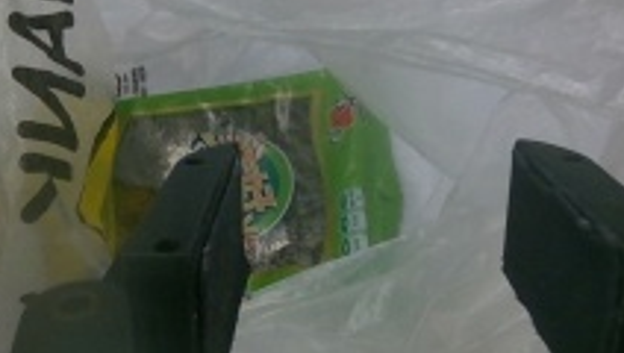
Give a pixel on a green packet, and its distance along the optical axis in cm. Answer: 331,172, 26.3 centimetres
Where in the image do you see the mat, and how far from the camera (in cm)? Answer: not visible
